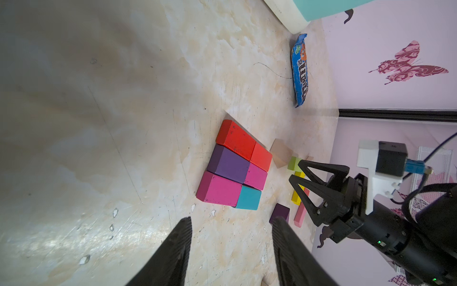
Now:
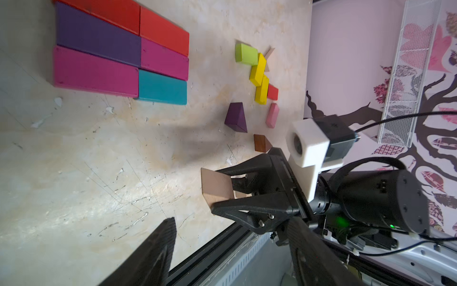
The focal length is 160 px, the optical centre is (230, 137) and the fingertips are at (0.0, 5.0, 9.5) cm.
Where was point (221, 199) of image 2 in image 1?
out of view
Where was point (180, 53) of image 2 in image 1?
[264, 170]
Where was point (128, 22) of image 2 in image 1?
[247, 154]
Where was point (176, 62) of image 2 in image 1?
[261, 177]
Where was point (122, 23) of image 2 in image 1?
[244, 155]
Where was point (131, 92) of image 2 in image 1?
[234, 203]
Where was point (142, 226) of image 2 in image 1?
out of view
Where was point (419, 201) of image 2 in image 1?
out of view
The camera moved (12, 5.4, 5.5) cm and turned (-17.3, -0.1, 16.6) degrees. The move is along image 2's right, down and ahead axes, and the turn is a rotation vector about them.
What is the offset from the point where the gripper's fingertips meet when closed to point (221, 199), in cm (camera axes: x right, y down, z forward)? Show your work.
Same point in image 1: out of view, so can't triangulate
Depth by eye ~ 16.6 cm
Right of the camera ~ -0.9 cm
Down from the camera ~ 6.1 cm
Offset = (right, down, depth) - fingertips = (-0.9, 6.1, 16.6) - (0.0, 5.0, 9.5) = (-0.9, 1.1, 7.1) cm
Would closing now pinch that exact spot? no
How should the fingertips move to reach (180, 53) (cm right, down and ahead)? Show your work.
Same point in image 1: (264, 170)
Lens distortion: small
Without the rotation = (264, 170) rotated by (17.3, 0.1, -16.6) degrees = (265, 111)
Disparity in x = 265 - 180 = 85 px
Pixels from centre = 265 - 230 = 35 px
Depth = (focal length * move right - pixels from centre * move ahead) / disparity = (160 * 12 - 35 * 5.5) / 85 = (1920 - 192.5) / 85 = 1727.5 / 85 = 20.3 cm
Right of the camera ~ -6.3 cm
Down from the camera ~ -9.9 cm
Offset = (right, down, depth) - fingertips = (-6.3, -9.9, 20.3) - (0.0, 5.0, 9.5) = (-6.3, -14.9, 10.8) cm
Would closing now pinch that exact spot? no
